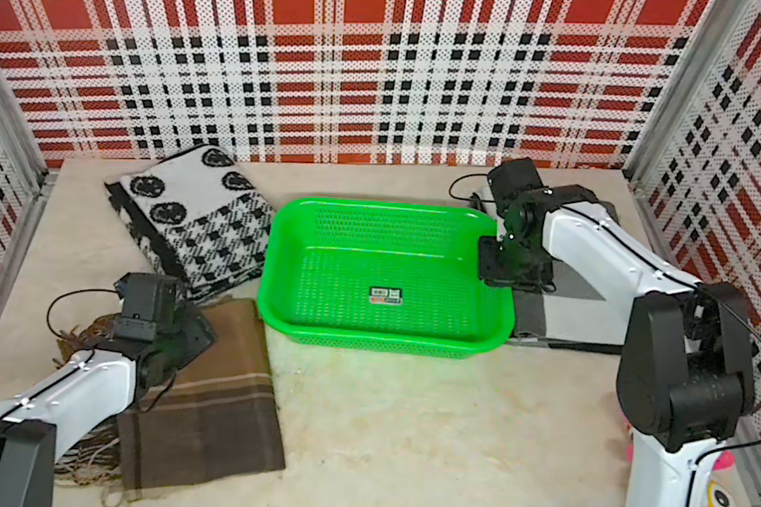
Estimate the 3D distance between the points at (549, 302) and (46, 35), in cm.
92.9
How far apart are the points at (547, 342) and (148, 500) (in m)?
0.627
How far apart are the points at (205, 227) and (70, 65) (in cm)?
36.2
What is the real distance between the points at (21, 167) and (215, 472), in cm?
71.3
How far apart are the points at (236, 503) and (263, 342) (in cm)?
23.6
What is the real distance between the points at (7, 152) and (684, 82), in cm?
120.9
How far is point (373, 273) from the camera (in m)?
1.085
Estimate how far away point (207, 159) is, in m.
1.207
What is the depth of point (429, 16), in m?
1.036
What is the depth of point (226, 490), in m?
0.856
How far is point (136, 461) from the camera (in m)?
0.856
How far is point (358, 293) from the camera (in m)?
1.052
